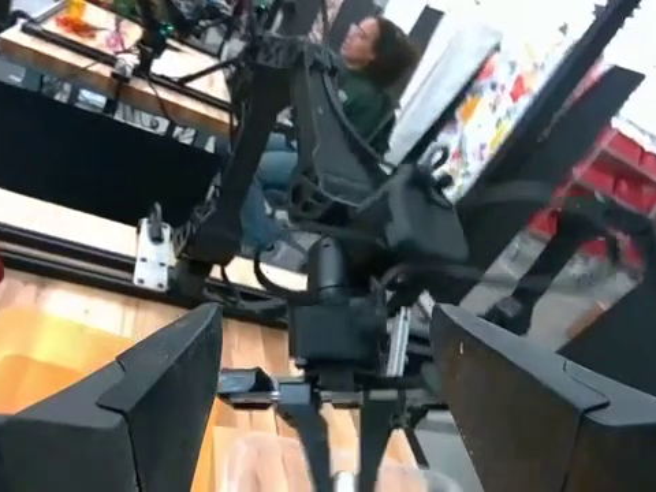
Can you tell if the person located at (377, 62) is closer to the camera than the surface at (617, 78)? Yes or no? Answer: yes
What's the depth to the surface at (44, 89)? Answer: 4.5 feet
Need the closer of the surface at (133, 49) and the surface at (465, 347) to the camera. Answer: the surface at (465, 347)
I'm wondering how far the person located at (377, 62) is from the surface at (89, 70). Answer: 3.9 feet
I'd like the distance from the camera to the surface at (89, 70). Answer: 4.5 feet
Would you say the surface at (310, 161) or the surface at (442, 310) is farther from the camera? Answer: the surface at (310, 161)
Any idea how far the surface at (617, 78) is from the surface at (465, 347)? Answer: 9.8 feet
